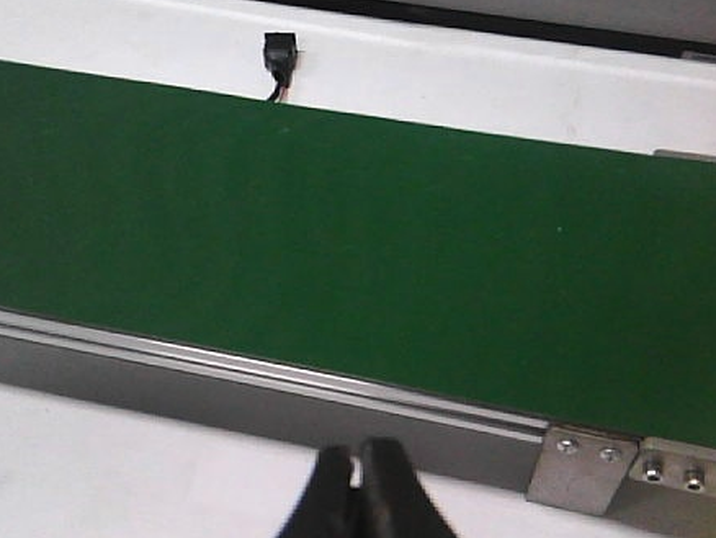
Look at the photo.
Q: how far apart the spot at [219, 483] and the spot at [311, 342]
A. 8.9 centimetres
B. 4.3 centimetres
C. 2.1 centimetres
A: A
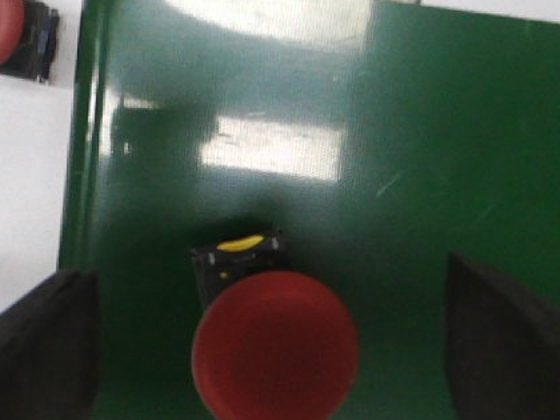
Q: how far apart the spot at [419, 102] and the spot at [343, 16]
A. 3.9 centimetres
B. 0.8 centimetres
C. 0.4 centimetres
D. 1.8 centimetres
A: A
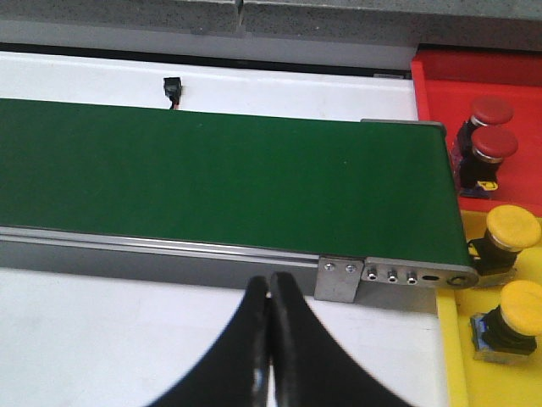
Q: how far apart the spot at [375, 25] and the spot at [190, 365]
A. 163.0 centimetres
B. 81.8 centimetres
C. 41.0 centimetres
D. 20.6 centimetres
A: C
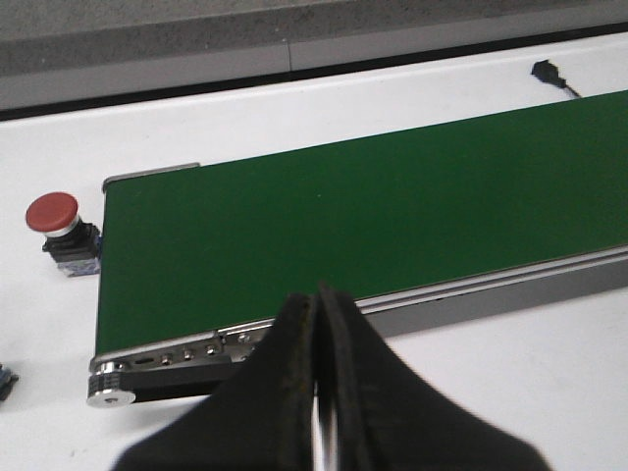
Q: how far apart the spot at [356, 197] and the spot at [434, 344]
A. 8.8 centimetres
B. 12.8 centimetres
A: B
